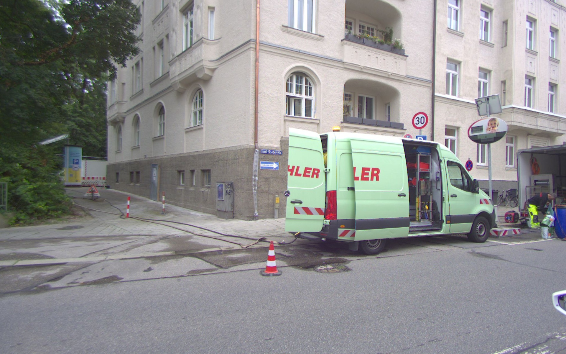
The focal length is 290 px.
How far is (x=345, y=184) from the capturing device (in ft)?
19.9

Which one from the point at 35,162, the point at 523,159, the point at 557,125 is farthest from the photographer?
the point at 557,125

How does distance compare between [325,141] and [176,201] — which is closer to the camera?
[325,141]

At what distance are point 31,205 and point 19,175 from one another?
4.31 ft

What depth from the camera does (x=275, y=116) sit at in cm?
1167

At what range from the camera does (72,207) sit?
567 inches

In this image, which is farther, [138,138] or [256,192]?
[138,138]

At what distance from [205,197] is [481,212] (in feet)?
34.8

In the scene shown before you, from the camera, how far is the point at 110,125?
89.6 ft

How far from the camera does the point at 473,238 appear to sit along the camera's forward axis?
7.74m

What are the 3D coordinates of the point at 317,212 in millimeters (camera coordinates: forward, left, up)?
(5877, -655, -649)

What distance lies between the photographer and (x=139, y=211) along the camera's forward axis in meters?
13.5

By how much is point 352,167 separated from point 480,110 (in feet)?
21.6

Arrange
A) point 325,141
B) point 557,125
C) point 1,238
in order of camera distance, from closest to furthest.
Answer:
1. point 325,141
2. point 1,238
3. point 557,125

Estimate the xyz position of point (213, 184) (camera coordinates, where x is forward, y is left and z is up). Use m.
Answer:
(12.95, 3.20, -0.24)

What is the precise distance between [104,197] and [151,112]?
596 cm

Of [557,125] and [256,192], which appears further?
[557,125]

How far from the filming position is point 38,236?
8.15 meters

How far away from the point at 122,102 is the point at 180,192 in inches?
522

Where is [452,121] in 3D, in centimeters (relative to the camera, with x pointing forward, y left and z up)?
(1632, -938, 311)

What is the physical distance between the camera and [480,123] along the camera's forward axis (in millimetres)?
9433

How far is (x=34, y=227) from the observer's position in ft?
32.0

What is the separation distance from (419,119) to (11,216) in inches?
586
